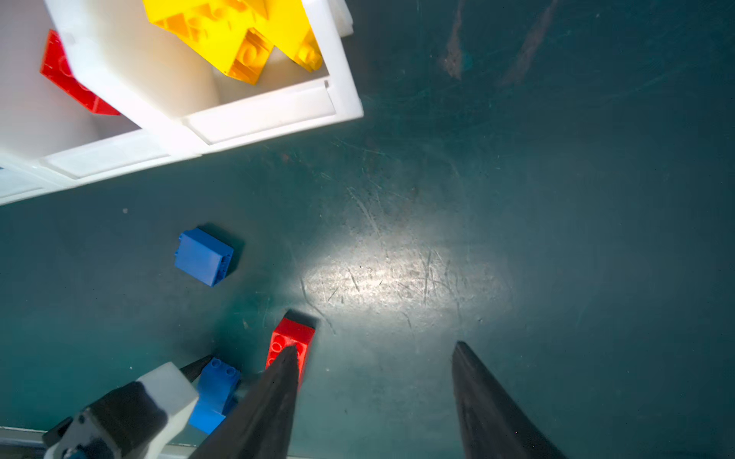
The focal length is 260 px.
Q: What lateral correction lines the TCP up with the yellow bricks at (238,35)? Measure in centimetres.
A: Left 7.2 centimetres
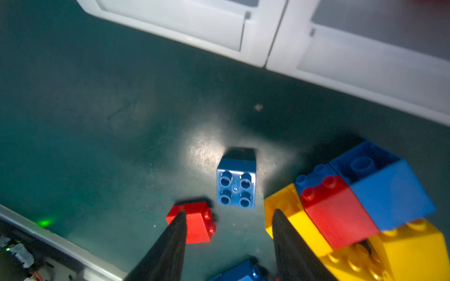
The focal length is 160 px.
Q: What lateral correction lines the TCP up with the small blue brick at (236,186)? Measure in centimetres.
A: Right 1.0 centimetres
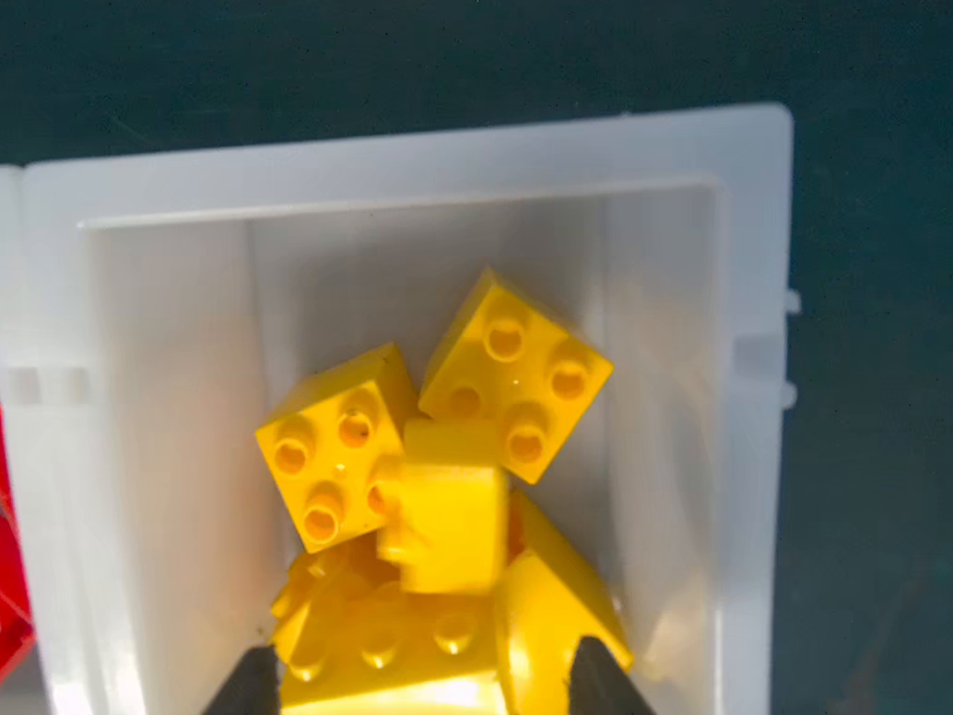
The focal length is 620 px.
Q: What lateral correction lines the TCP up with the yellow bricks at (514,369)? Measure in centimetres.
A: Right 2.5 centimetres
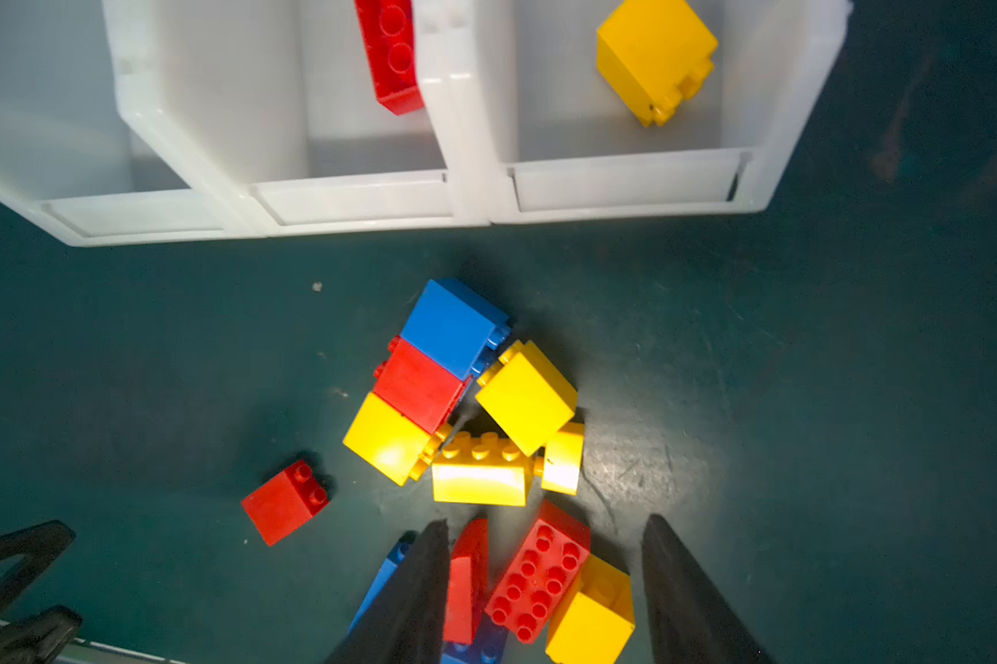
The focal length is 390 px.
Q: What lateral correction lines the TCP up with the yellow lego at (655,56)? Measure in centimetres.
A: Right 5.2 centimetres
